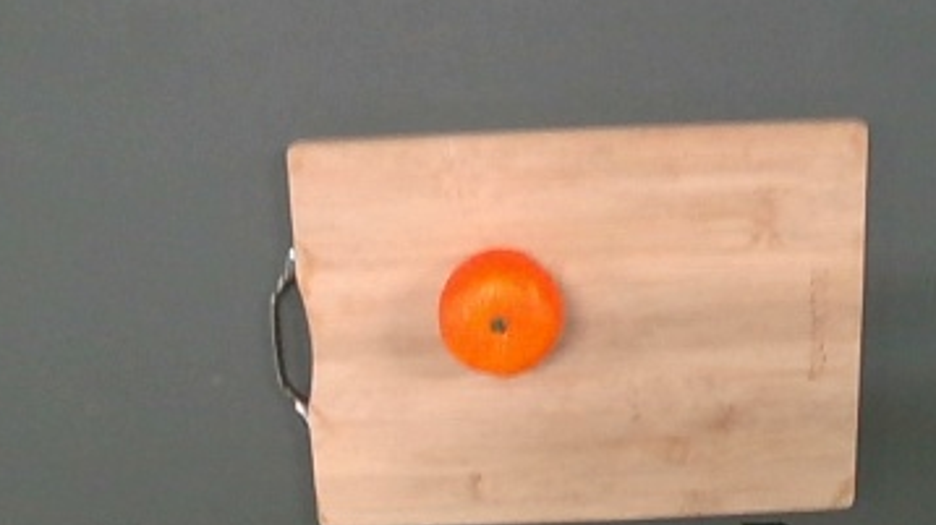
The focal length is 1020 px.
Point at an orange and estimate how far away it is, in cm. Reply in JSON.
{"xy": [498, 304], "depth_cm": 53.8}
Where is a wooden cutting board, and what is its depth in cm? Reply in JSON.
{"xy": [702, 244], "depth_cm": 58.7}
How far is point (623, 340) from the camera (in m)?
0.60
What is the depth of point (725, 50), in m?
0.58
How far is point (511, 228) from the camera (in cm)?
58.5
